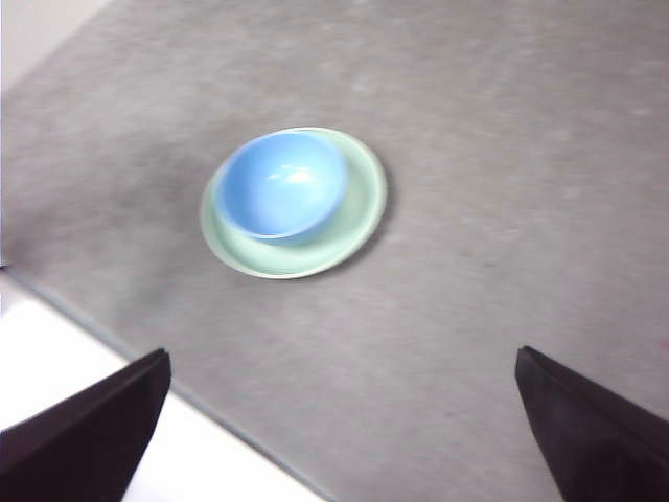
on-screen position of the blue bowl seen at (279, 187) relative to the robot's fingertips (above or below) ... above
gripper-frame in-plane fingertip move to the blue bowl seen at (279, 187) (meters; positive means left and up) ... (0.071, -0.054)
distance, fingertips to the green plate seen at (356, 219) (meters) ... 0.385
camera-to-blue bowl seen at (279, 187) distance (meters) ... 0.527
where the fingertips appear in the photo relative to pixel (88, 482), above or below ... above
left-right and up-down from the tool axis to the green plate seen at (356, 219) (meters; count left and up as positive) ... (-0.015, -0.079)
